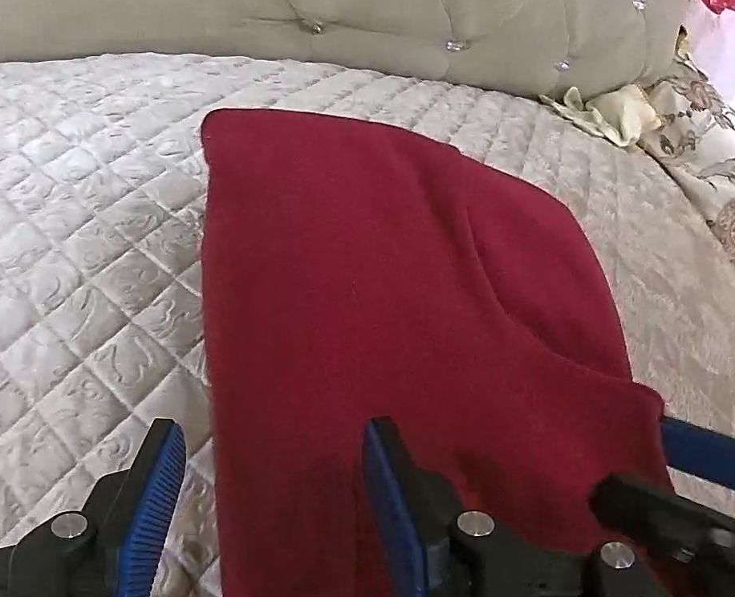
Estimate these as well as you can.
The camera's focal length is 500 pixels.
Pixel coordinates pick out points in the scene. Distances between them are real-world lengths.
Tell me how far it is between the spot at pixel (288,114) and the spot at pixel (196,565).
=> Around 21.4 cm, point to point.
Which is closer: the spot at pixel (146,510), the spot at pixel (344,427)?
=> The spot at pixel (146,510), I think.
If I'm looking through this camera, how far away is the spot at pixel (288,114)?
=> Estimated at 23.9 cm.
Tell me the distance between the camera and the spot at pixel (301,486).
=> The camera is 13.5 cm from the spot at pixel (301,486).
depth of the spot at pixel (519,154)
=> Roughly 42.0 cm.
